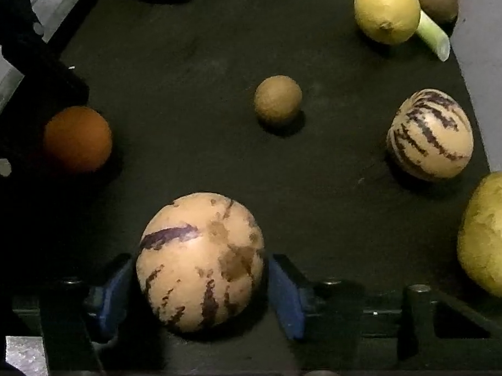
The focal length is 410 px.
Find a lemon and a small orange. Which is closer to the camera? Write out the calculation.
Lemon: pixel (385, 2), depth ~ 27.5 cm
Small orange: pixel (77, 139), depth ~ 18.3 cm
Compare the depths: 18.3 < 27.5
Answer: small orange
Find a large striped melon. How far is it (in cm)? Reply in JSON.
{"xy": [431, 134], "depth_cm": 19.4}
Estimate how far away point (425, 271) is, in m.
0.194
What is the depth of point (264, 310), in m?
0.174
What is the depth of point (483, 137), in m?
0.268
